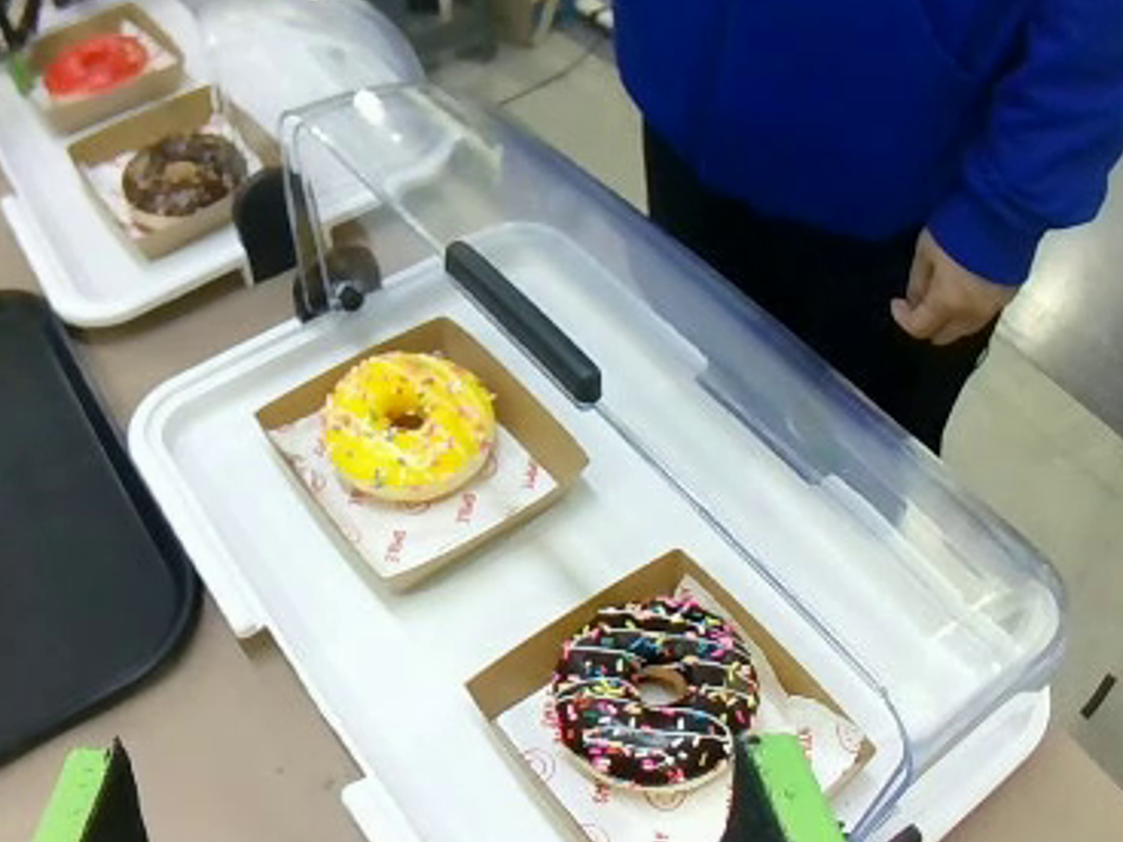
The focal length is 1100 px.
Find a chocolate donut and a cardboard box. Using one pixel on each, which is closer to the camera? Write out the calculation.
Chocolate donut: pixel (657, 745), depth: about 46.4 cm
Cardboard box: pixel (431, 532), depth: about 57.8 cm
Depths: 46.4 < 57.8
Closer to the camera: chocolate donut
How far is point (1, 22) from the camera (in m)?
0.835
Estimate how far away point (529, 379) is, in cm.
65.0
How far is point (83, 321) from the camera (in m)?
0.681
